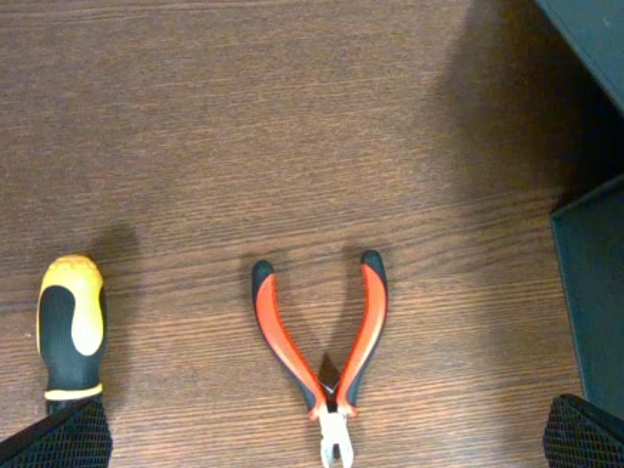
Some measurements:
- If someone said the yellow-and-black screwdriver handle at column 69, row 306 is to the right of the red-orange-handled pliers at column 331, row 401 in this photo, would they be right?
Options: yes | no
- no
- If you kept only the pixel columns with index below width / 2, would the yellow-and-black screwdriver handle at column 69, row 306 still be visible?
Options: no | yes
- yes
